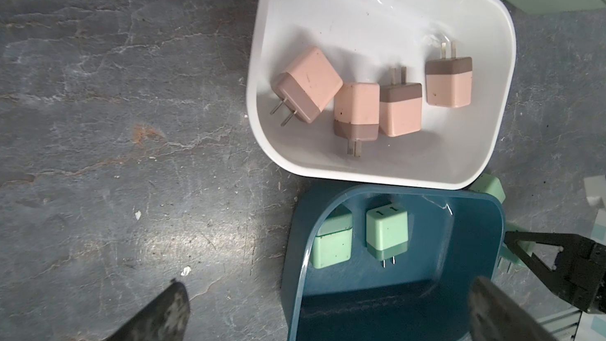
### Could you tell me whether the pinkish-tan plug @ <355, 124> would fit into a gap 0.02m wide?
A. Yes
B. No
B.

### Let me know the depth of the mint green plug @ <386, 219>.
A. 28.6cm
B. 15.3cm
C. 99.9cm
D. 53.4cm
A.

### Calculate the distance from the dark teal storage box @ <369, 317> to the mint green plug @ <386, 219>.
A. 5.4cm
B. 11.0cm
B.

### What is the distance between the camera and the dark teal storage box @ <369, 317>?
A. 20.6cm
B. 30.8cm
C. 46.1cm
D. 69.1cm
B.

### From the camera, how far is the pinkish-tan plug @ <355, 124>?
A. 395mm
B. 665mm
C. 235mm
C.

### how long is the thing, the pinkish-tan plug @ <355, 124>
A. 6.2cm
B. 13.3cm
A.

